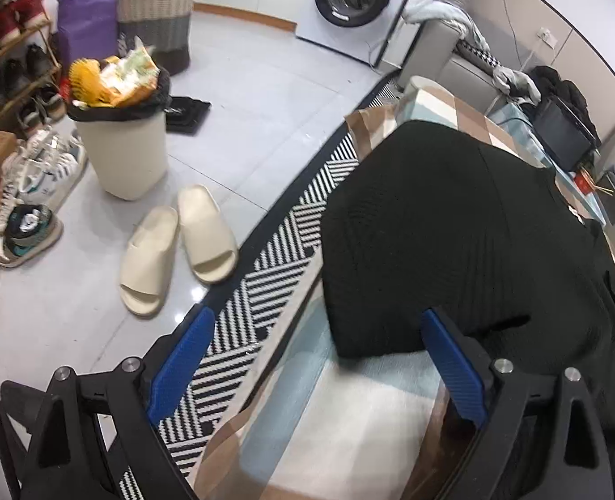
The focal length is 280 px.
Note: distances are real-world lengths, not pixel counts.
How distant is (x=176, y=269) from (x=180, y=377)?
728mm

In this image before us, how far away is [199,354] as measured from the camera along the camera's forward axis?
96 mm

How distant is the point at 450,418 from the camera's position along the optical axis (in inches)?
5.38

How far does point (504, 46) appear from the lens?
1.337 metres

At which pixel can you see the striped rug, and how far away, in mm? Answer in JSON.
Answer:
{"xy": [275, 272], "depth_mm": 767}

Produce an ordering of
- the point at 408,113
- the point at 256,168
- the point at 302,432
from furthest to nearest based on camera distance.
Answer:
the point at 256,168
the point at 408,113
the point at 302,432

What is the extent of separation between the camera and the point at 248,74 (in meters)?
1.388

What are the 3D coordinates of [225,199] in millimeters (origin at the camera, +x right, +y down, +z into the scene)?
(-279, -167, 891)

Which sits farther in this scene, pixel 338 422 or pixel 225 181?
pixel 225 181

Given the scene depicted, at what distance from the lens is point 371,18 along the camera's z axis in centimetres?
132.9

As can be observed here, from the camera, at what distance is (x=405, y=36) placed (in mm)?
1273

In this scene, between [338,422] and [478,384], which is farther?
[338,422]

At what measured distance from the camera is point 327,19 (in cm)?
150.2

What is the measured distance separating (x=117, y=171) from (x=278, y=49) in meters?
1.674

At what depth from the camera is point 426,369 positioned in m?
0.158

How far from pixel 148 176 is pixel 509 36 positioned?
8.744 feet

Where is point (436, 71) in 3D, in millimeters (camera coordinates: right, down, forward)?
(769, -1060, 1259)

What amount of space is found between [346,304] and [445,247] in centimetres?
10.4
